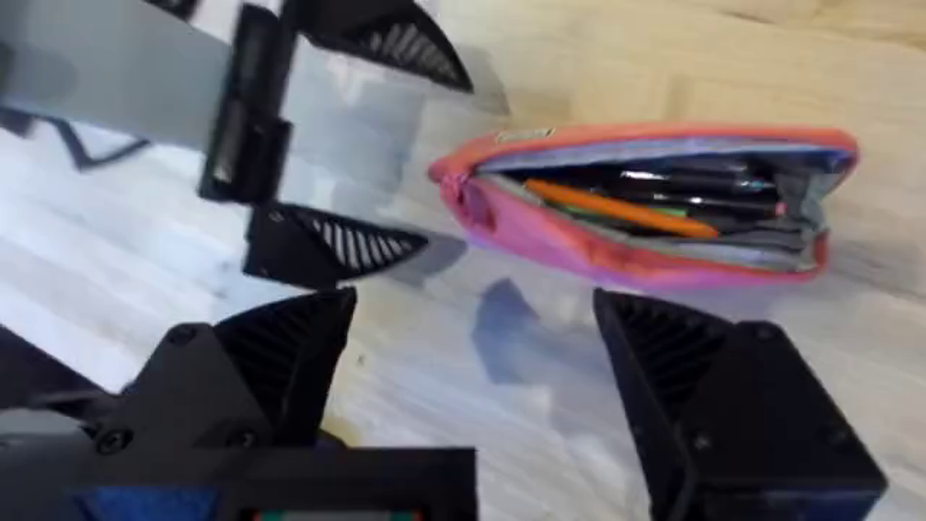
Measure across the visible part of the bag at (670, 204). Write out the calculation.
Real size ≈ 20.0 cm
Endpoints: (446, 204), (821, 204)
Size in the image = 821 - 446 = 375 px
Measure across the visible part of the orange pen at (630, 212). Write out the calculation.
Real size ≈ 11.1 cm
Endpoints: (524, 184), (718, 235)
Size in the image = sqrt((718 - 524)^2 + (235 - 184)^2) = 201 px
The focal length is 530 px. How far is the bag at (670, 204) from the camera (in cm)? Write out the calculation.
Depth = focal length * real size / size in the image = 530 * 20.0 / 375 = 28.3 cm
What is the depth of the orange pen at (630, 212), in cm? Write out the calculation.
Depth = focal length * real size / size in the image = 530 * 11.1 / 201 = 29.3 cm
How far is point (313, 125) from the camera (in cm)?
42.9
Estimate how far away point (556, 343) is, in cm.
36.4
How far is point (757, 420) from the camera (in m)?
0.116
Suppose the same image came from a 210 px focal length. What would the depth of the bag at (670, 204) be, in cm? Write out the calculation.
Depth = focal length * real size / size in the image = 210 * 20.0 / 375 = 11.2 cm
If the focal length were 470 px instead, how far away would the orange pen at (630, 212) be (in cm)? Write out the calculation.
Depth = focal length * real size / size in the image = 470 * 11.1 / 201 = 26.0 cm
